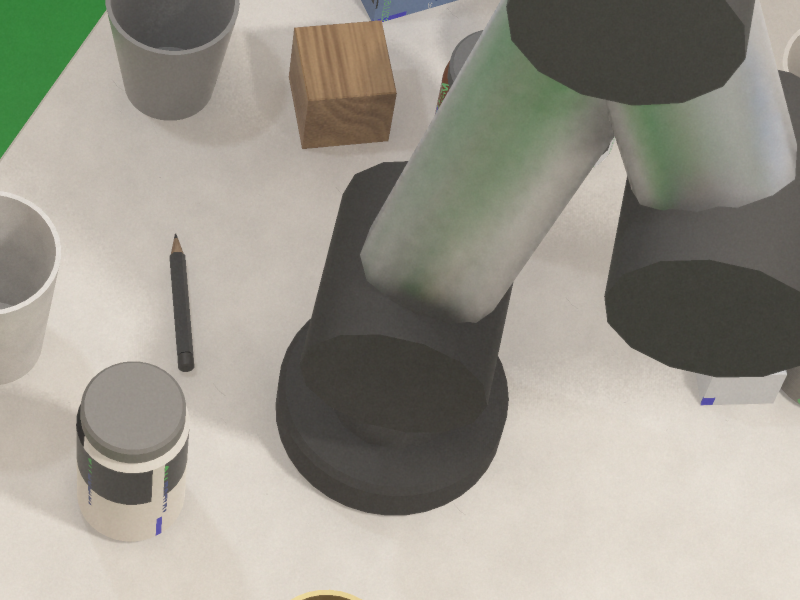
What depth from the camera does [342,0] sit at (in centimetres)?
176.0

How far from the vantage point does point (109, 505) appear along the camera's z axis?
150.6 centimetres

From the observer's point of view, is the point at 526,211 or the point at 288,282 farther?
the point at 288,282

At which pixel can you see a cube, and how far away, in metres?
[342,84], 1.658 metres

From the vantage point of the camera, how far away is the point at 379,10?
1.740 metres

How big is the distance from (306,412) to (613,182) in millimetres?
281

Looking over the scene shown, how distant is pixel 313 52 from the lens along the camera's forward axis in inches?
65.67

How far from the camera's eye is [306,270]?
165.4 centimetres

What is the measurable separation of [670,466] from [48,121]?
1.483 ft

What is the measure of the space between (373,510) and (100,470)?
180 mm

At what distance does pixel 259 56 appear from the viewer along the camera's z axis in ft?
5.680

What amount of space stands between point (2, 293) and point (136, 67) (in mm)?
165

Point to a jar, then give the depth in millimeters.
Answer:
(132,451), 1451 millimeters

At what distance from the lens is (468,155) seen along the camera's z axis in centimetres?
129.7

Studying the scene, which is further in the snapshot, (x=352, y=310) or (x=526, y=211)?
(x=352, y=310)

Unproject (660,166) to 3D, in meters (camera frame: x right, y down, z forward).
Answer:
(0.120, -0.062, 1.220)

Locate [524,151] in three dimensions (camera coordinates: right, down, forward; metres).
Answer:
(0.060, -0.071, 1.268)

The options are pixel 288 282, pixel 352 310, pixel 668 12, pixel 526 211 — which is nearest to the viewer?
pixel 668 12

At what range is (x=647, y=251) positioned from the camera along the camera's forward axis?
123.5cm
